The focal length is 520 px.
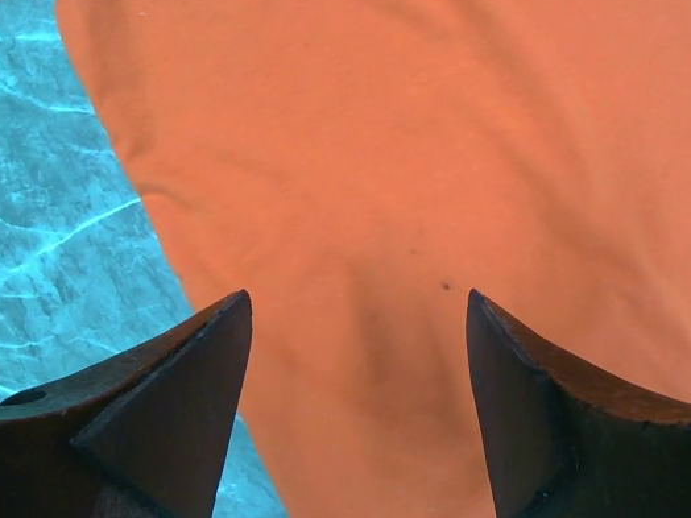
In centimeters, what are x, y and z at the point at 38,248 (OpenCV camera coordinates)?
(-13.9, -0.5, 24.1)

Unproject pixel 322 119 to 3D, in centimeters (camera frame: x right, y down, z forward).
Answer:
(-1.0, -6.0, 22.2)

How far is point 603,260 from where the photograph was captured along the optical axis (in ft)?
0.760

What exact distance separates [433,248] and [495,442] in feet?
0.425

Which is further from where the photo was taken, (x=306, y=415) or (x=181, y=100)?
(x=306, y=415)

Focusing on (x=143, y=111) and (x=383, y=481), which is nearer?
(x=143, y=111)

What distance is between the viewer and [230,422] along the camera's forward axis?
0.132 m

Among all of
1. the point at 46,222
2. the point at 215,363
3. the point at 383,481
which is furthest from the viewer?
the point at 383,481

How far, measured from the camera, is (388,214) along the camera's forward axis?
0.231 m

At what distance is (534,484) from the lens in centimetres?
8.3

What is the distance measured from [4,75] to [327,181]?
0.471 ft

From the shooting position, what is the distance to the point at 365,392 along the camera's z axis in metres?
0.252

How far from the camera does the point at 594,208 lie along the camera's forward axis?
0.226m

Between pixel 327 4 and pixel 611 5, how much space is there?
118 mm

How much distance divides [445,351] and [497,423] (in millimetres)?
138

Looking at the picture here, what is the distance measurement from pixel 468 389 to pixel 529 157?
11.3 cm

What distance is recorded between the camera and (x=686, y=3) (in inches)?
8.04

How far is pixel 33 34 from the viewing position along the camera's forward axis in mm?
219

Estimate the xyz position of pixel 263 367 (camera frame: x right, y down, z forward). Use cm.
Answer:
(-3.9, 5.1, 25.1)

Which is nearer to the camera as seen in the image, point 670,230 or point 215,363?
point 215,363

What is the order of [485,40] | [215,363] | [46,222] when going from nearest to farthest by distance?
[215,363] < [485,40] < [46,222]

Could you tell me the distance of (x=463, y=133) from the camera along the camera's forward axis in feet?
0.725

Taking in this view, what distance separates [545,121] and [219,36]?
14.3 centimetres
